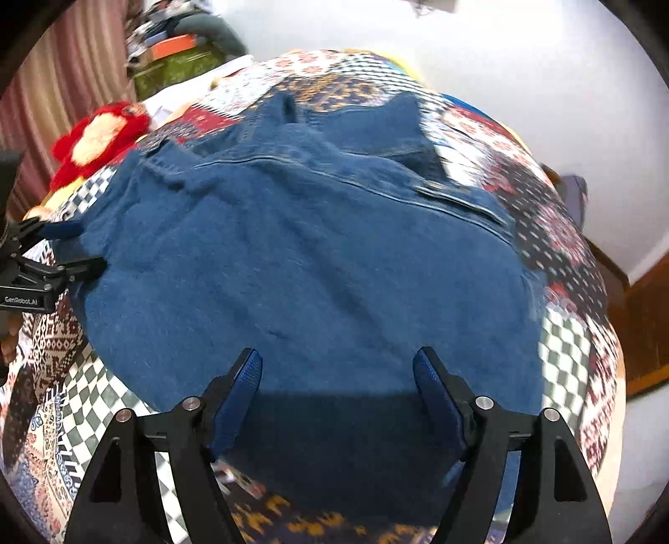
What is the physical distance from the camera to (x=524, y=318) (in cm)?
13.4

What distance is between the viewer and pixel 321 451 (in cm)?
9.8

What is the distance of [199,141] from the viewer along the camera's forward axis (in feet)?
0.77

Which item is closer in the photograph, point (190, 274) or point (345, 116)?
point (190, 274)

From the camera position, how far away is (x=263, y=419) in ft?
0.34

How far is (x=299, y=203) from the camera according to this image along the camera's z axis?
15.7 centimetres

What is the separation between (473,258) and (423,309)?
49mm

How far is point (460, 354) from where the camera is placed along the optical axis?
122mm

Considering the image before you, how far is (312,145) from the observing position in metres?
0.17

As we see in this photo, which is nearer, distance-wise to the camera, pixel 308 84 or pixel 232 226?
pixel 232 226

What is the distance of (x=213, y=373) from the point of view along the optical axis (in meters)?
0.12

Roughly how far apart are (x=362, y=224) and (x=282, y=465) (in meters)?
0.14

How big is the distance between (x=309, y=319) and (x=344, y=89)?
0.41 meters

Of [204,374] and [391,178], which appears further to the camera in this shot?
[391,178]

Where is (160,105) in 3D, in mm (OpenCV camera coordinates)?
(-467, -466, 433)

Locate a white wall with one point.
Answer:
(480, 72)

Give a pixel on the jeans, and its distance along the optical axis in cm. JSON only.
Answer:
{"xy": [317, 268], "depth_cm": 14.1}

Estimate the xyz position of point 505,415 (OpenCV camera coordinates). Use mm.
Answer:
(53, 42, 60)

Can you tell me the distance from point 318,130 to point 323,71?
0.33 m
